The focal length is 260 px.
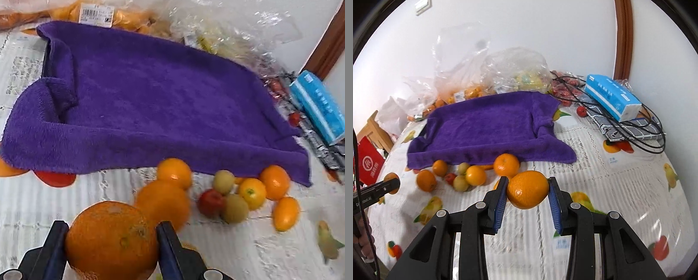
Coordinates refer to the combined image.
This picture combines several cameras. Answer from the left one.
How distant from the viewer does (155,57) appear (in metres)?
0.367

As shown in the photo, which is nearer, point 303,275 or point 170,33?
point 303,275

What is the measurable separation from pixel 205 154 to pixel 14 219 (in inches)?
6.87

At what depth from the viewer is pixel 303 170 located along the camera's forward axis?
0.334 meters

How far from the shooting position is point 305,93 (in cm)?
49.3

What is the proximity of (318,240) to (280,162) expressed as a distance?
0.121 meters

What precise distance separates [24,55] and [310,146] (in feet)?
1.612

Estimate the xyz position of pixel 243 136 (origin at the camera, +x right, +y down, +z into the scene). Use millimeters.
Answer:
(96, -6, 336)

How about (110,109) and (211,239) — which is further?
(110,109)

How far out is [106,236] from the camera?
90mm

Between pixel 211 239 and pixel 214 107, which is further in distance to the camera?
pixel 214 107

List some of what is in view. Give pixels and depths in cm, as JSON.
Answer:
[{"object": "purple towel", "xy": [157, 107], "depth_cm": 29.7}]

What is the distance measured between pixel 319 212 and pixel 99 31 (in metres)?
0.402

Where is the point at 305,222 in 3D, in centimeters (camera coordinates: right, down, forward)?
(18.2, 10.0, 29.4)

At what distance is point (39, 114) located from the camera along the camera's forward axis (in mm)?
176

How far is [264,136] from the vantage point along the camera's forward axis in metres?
0.361

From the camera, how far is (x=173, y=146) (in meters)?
0.225

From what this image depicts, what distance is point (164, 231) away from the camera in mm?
105
